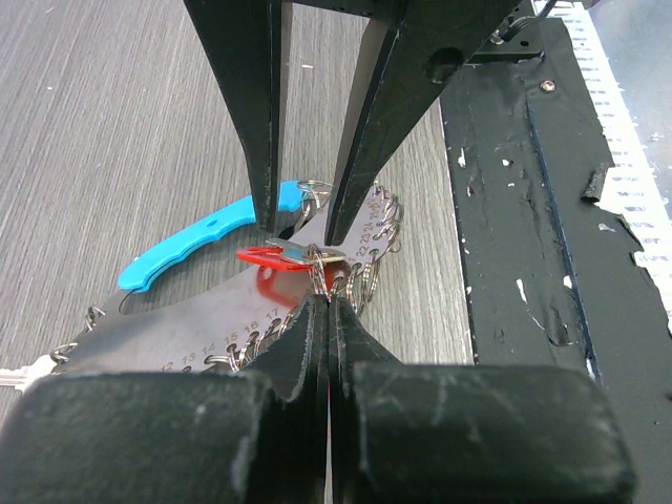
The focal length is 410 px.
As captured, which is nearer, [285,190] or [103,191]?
[285,190]

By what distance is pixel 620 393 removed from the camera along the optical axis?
8.05 inches

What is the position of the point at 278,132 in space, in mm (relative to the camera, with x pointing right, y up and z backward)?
(-16, 33, -113)

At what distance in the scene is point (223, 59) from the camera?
92 millimetres

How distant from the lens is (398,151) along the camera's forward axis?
275mm

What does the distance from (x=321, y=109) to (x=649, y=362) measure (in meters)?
0.25

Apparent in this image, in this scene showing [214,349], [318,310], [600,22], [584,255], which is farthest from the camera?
[600,22]

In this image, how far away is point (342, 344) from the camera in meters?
0.10

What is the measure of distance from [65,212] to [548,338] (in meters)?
0.30

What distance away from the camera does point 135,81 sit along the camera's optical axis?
308 mm

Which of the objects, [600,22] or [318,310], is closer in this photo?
[318,310]

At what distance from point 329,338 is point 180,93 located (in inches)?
10.55

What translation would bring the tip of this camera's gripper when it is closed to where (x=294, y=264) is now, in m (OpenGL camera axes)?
(-0.013, 0.014, -0.011)

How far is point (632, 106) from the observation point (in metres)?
0.29

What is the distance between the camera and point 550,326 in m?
0.22

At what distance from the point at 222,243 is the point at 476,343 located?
15.6 cm

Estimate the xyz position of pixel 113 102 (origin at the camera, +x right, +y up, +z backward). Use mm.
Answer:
(-163, 111, -299)

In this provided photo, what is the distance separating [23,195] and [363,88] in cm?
26.4

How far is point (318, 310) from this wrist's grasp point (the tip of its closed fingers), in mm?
23

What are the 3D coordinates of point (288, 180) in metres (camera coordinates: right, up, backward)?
(-0.031, 0.048, -0.265)

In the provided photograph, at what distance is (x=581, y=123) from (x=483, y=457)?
31.3 cm

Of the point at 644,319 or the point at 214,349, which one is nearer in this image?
the point at 214,349

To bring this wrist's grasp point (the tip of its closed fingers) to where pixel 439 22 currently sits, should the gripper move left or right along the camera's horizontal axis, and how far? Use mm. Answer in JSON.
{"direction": "right", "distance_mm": 24}

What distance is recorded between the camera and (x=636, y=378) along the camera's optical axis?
20.7 cm

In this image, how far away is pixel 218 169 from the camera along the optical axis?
270 millimetres

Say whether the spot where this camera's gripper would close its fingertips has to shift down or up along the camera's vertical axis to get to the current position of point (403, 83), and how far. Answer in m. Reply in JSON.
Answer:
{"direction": "up", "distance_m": 0.058}

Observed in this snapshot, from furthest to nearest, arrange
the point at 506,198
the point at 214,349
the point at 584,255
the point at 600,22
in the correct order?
the point at 600,22 → the point at 506,198 → the point at 584,255 → the point at 214,349
